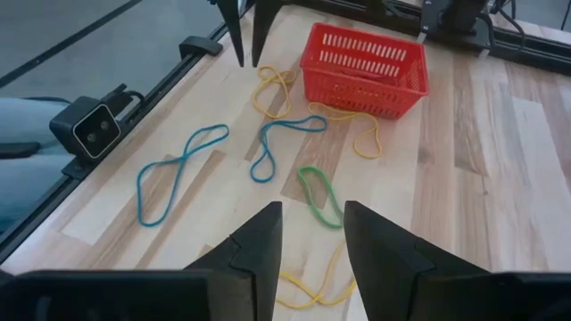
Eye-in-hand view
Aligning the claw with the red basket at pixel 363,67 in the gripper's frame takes 102 mm to the right and 37 mm up.
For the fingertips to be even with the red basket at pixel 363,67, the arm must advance 356 mm.
